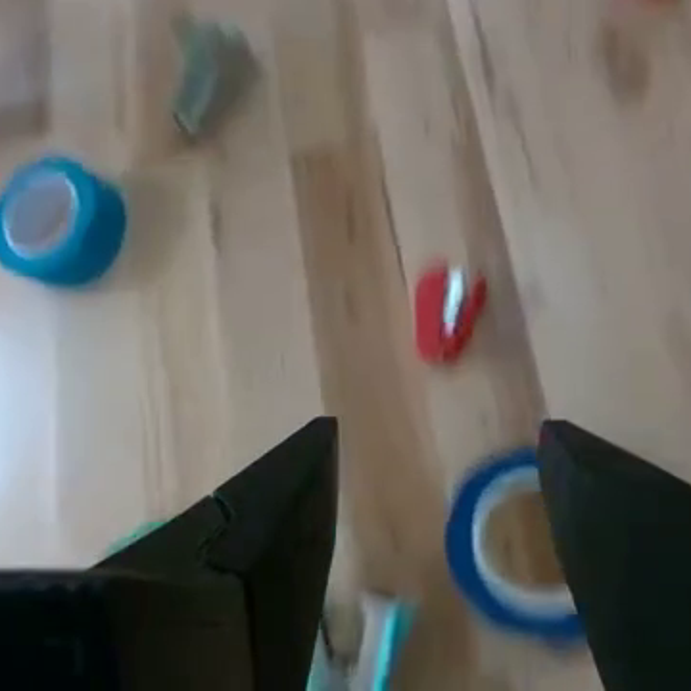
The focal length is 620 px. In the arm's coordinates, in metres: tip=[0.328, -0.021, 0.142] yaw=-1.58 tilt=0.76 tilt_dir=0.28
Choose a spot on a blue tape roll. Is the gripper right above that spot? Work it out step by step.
Blue tape roll: pixel (532, 613)
Where the gripper would land: (511, 529)
Gap right in the picture ≈ 0.007 m
Gap up in the picture ≈ -0.028 m
Picture right, in the arm's axes = (cos(yaw), sin(yaw)) = (cos(-1.58), sin(-1.58)) = (-0.009, -1.000)
Picture up, in the arm's axes = (-sin(yaw), cos(yaw)) = (1.000, -0.009)
Move = gap right × picture right + gap up × picture up = 0.007 × (-0.009, -1.000) + (-0.028) × (1.000, -0.009) = (-0.028, -0.007) m
New position = tip + move = (0.328, -0.021) + (-0.028, -0.007) = (0.300, -0.028) m
Length of the move = √((-0.028)² + (-0.007)²) = 0.029 m
Lined up (within 0.02 m)? 0.029 ≥ 0.02, so no
